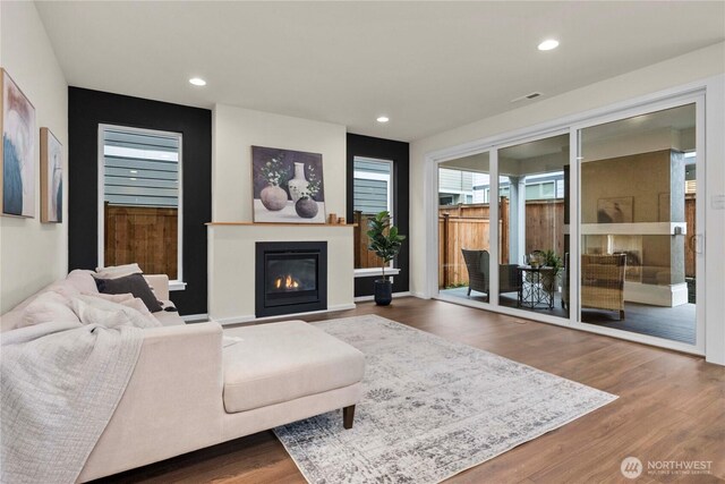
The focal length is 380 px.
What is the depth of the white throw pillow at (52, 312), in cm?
158.5
